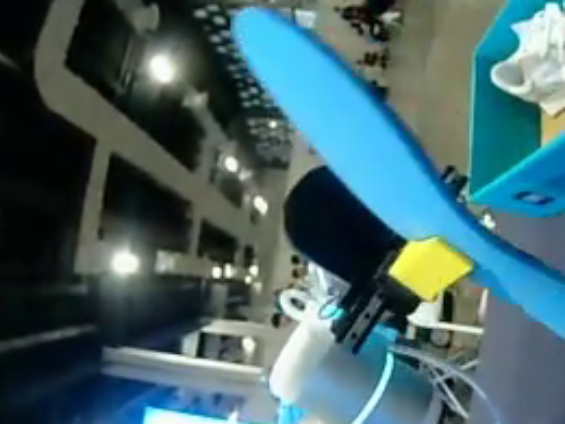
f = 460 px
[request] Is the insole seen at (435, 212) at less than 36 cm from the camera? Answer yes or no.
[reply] yes
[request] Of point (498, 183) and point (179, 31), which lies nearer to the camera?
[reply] point (498, 183)
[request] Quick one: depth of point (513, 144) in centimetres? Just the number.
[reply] 73
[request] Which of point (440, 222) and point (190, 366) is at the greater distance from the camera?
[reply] point (190, 366)
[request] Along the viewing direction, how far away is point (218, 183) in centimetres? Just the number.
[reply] 782
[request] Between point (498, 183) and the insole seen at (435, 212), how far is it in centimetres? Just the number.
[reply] 49
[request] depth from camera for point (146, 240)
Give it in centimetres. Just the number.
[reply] 733
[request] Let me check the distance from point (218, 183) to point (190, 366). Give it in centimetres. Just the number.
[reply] 314
